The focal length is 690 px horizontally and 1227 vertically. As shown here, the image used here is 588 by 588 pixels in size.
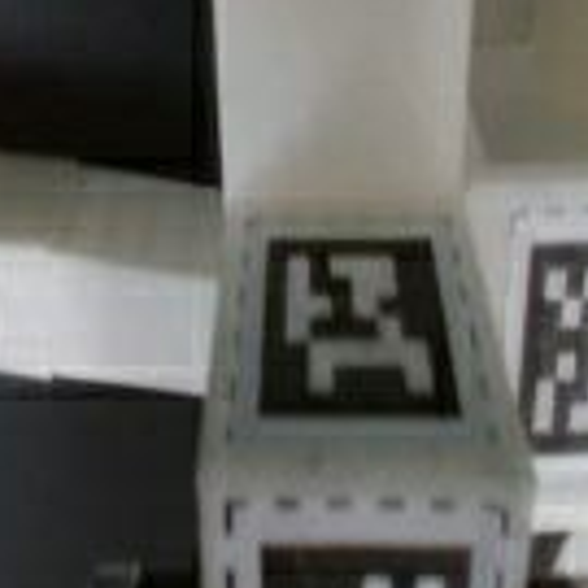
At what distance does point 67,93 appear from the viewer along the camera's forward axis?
187mm

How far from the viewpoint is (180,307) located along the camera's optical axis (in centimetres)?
17.0

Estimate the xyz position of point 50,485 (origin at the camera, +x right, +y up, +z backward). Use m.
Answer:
(-0.078, -0.034, -0.223)

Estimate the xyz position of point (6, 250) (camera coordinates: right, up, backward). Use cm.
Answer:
(-7.0, 0.6, -16.9)

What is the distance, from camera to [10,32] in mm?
182

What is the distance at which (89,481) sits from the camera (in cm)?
22.2

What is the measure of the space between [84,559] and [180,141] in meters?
0.092

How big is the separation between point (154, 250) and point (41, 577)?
3.89 inches

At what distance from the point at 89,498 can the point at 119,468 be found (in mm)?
13

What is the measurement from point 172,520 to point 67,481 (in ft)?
0.110

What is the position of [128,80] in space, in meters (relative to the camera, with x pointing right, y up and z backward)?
(-0.045, 0.033, -0.186)

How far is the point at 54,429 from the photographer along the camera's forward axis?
216mm

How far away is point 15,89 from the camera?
187mm

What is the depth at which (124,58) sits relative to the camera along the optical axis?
0.184m

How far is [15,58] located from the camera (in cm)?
18.4

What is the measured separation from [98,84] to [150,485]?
0.249 feet

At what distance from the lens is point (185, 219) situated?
17.7cm

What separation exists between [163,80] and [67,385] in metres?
0.064
